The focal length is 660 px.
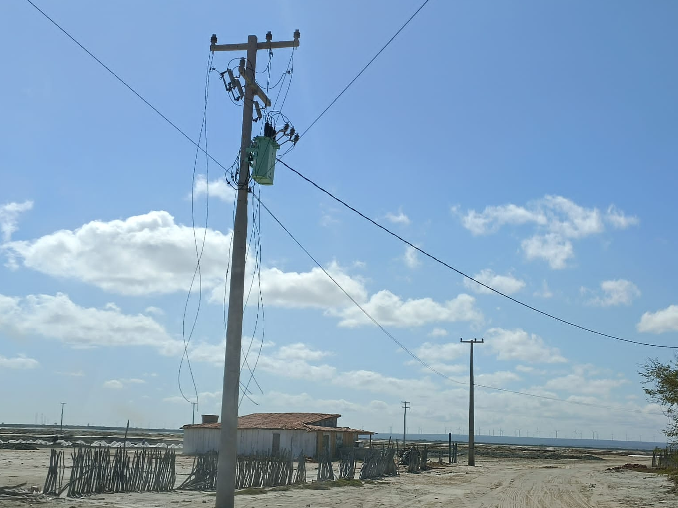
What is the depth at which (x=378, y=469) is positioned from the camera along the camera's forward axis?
31145 mm

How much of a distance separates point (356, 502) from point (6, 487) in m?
9.81

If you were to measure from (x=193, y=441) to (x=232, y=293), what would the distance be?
3563 cm

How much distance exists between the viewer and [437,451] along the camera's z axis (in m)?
77.5

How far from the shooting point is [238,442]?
45.1 m

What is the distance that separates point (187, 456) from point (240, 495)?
90.5 ft

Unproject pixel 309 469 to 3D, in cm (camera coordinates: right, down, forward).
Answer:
(-157, 1163, 3549)

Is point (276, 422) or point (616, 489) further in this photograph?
point (276, 422)

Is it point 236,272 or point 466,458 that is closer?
point 236,272

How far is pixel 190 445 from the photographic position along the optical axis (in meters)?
48.3

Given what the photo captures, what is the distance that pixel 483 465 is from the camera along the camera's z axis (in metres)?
52.8

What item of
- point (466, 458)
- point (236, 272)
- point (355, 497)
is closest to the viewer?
point (236, 272)

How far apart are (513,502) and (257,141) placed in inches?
566

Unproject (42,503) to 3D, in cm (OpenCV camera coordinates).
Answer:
(-738, 623, 1635)

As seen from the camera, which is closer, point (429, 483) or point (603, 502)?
point (603, 502)

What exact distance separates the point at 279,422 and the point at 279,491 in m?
26.0

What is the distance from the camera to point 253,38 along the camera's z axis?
1702 cm

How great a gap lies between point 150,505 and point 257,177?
8.93 metres

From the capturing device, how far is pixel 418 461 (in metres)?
39.3

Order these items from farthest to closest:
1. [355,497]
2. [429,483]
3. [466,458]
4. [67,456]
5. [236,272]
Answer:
[466,458], [67,456], [429,483], [355,497], [236,272]

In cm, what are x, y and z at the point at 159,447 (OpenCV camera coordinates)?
(-1590, 1718, 5828)

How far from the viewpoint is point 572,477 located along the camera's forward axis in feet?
127

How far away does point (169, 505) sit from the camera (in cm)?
1730
